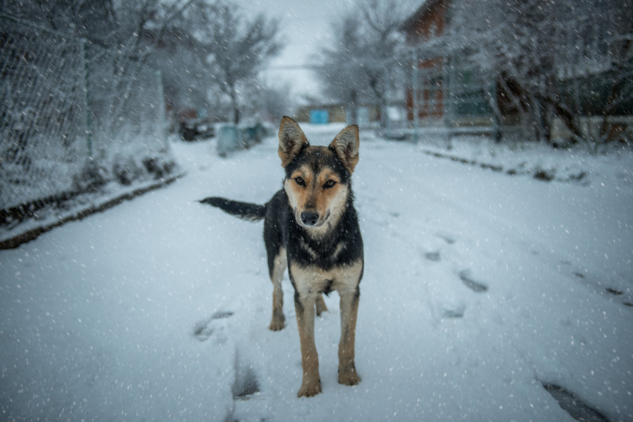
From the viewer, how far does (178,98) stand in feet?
72.2

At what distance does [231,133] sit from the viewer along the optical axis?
14.2 metres

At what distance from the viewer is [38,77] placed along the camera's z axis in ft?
16.3

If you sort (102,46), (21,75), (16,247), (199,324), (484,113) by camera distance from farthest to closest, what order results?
1. (484,113)
2. (102,46)
3. (21,75)
4. (16,247)
5. (199,324)

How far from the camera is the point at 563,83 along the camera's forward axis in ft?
25.8

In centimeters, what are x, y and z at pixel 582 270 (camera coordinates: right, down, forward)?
(278, 62, 321)

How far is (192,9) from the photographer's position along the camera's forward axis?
43.2ft

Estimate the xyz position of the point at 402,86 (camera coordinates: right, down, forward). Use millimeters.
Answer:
(6930, -9973, 24594)

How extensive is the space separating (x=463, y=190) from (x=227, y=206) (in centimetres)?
519

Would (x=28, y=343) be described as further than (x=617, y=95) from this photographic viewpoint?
No

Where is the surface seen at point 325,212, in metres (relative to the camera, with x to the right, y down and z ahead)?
(0.06, 0.01, 2.14)

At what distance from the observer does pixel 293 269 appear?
213cm

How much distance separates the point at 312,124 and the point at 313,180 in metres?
52.6

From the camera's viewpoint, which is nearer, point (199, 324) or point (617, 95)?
point (199, 324)

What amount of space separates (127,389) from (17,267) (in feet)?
7.62

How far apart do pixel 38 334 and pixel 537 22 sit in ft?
35.1

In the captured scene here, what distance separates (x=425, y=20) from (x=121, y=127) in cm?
2425

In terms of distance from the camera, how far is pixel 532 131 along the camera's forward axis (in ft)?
33.4

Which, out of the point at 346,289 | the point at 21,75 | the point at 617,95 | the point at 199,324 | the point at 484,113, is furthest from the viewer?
the point at 484,113

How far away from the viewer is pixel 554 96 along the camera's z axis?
816 cm

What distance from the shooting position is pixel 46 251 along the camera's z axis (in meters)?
3.67

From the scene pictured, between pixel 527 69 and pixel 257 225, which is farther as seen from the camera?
pixel 527 69

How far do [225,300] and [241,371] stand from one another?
0.98m
